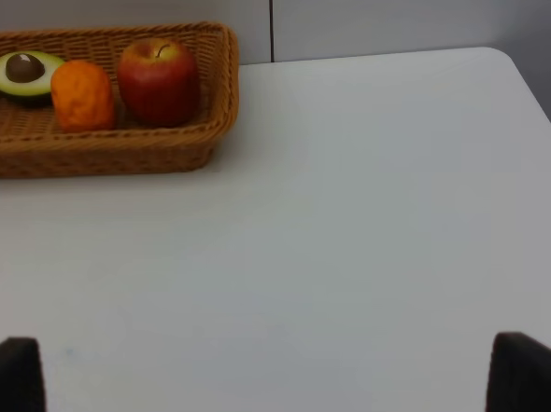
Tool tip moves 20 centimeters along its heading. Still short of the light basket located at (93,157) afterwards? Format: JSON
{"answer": true}
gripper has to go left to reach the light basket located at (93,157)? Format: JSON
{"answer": true}
